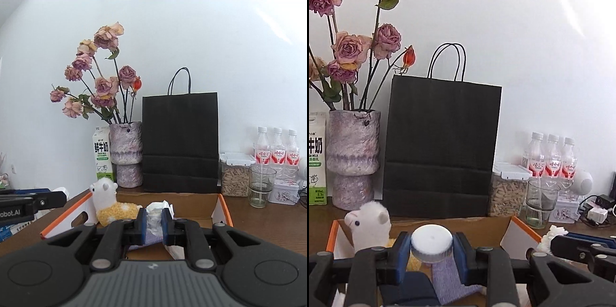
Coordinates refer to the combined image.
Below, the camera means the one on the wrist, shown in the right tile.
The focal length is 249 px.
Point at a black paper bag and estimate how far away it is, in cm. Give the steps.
Position in the image: (441, 150)
Endpoints: (387, 127), (495, 138)
Apparent span = √((495 - 387)² + (138 - 127)²) = 109 px
Actual span ≈ 24.6 cm
Depth = focal length × actual span / apparent span = 249 × 24.6 / 109 = 56.2 cm
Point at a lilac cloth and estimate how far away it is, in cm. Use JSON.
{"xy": [446, 278], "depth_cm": 35.5}
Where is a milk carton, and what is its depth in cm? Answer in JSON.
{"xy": [312, 158], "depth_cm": 55.3}
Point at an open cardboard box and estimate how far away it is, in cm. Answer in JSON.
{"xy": [519, 230], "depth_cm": 43.2}
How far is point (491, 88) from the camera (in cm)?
52.6
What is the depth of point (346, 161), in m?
0.534
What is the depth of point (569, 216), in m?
0.606
